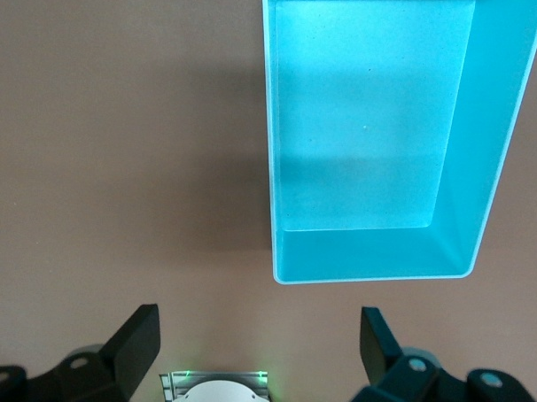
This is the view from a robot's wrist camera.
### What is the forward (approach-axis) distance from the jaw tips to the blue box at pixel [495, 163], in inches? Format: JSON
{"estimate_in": 7.8}

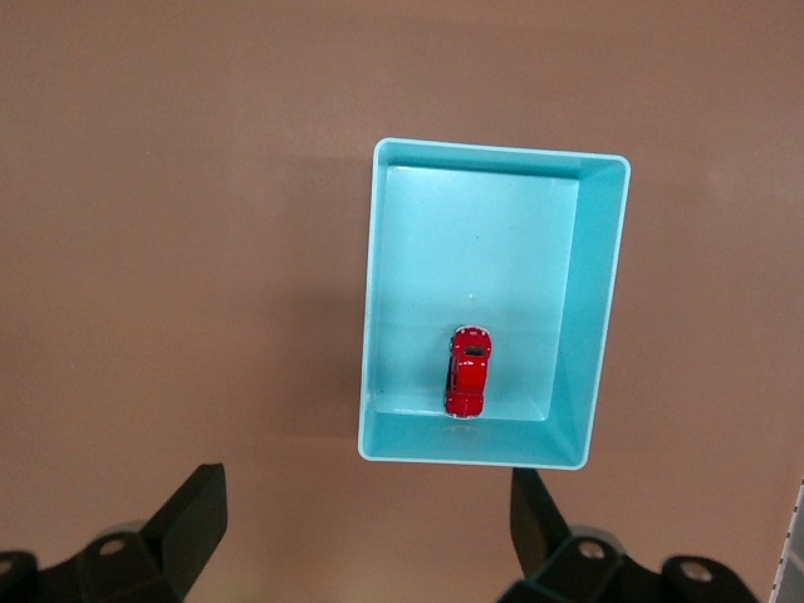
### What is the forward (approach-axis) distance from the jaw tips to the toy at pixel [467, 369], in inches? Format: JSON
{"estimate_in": 14.3}

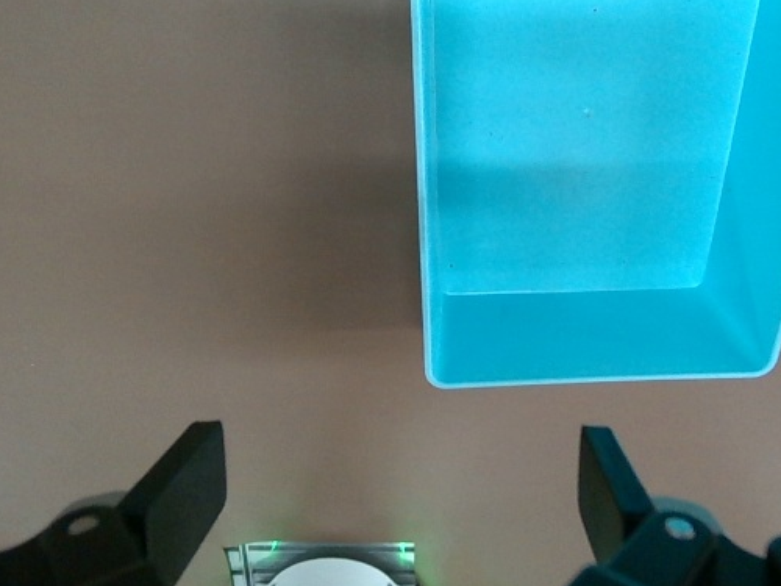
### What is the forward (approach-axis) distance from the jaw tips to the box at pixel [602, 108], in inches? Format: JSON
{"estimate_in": 11.1}

